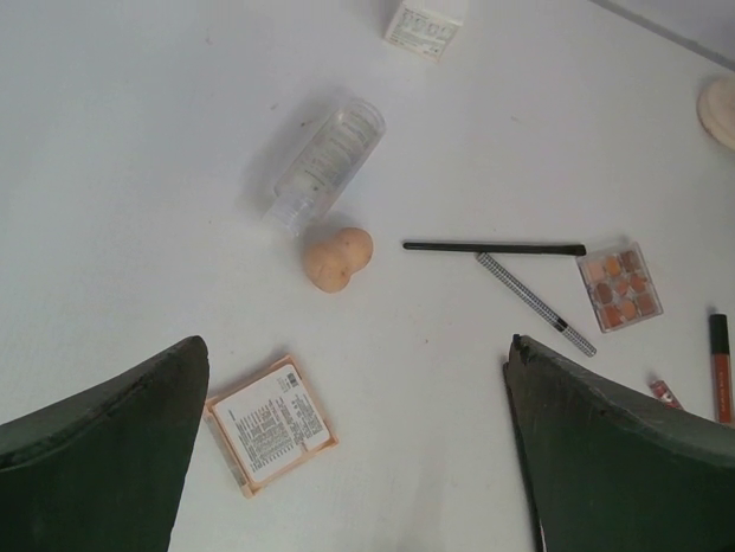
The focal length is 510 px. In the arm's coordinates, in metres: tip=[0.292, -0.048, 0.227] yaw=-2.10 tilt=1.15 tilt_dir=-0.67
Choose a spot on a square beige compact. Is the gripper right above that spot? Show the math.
Square beige compact: pixel (266, 421)
Where the gripper would land: (269, 386)
Gap right in the picture ≈ -0.001 m
Gap up in the picture ≈ -0.022 m
Picture right, in the arm's axes = (cos(yaw), sin(yaw)) = (cos(-2.10), sin(-2.10)) = (-0.505, -0.863)
Picture up, in the arm's axes = (-sin(yaw), cos(yaw)) = (0.863, -0.505)
Move = gap right · picture right + gap up · picture up = -0.001 · (-0.505, -0.863) + (-0.022) · (0.863, -0.505) = (-0.018, 0.012) m
New position = tip + move = (0.292, -0.048) + (-0.018, 0.012) = (0.274, -0.036) m
Distance to move = √((-0.018)² + 0.012²) = 0.022 m
Lined up (within 0.02 m)? 0.022 ≥ 0.02, so no
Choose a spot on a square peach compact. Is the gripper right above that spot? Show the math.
Square peach compact: pixel (612, 269)
Where the gripper would land: (269, 386)
Gap right in the picture ≈ 0.303 m
Gap up in the picture ≈ 0.106 m
Picture right, in the arm's axes = (cos(yaw), sin(yaw)) = (cos(-2.10), sin(-2.10)) = (-0.505, -0.863)
Picture up, in the arm's axes = (-sin(yaw), cos(yaw)) = (0.863, -0.505)
Move = gap right · picture right + gap up · picture up = 0.303 · (-0.505, -0.863) + 0.106 · (0.863, -0.505) = (-0.062, -0.315) m
New position = tip + move = (0.292, -0.048) + (-0.062, -0.315) = (0.230, -0.363) m
Distance to move = √((-0.062)² + (-0.315)²) = 0.321 m
Lined up (within 0.02 m)? 0.321 ≥ 0.02, so no
